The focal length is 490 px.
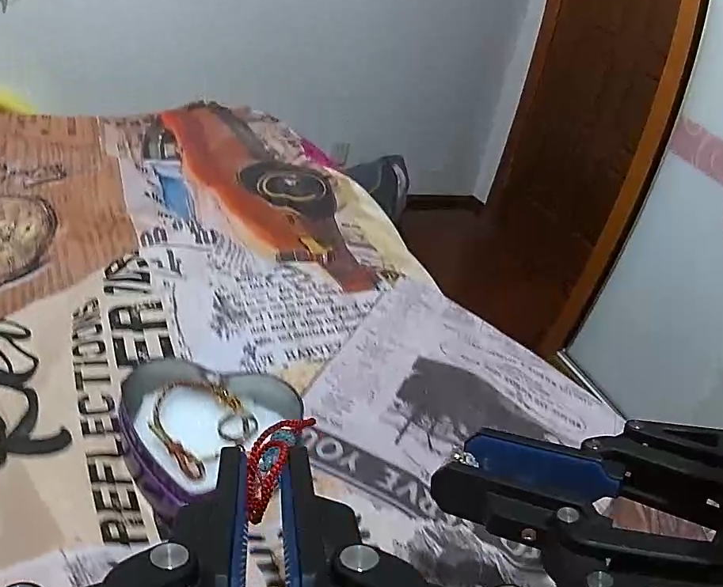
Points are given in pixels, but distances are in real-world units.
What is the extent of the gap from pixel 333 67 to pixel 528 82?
0.966m

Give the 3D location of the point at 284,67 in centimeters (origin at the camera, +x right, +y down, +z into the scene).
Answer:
(-22.6, -76.3, 150.0)

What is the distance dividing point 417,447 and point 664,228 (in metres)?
1.101

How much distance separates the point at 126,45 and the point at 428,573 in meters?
1.463

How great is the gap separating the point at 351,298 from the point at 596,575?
33.5cm

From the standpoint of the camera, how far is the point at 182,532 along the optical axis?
80mm

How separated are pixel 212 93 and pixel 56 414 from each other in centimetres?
140.6

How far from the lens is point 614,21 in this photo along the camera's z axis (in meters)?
1.561

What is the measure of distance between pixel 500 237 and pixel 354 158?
0.839 metres

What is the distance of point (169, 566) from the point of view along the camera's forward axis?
68 millimetres

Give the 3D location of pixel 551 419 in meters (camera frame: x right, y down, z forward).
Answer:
(0.148, 0.091, 0.345)

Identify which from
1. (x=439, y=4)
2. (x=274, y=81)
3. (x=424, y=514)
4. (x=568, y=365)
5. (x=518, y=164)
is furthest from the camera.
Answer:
(x=518, y=164)

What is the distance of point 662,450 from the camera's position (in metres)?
0.154

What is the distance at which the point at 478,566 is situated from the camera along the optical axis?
0.216m

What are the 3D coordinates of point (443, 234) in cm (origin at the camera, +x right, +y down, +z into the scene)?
(36.6, -26.3, 214.4)

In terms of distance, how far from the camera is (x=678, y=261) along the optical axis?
1032mm

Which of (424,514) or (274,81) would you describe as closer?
(424,514)

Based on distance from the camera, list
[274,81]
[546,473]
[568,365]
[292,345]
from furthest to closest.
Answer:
[274,81], [568,365], [292,345], [546,473]

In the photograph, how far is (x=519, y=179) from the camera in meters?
2.152

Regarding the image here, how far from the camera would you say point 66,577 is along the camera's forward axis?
154 mm

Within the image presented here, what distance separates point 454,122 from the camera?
2.057 metres

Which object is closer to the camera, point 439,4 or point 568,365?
point 568,365

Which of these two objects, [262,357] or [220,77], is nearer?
[262,357]
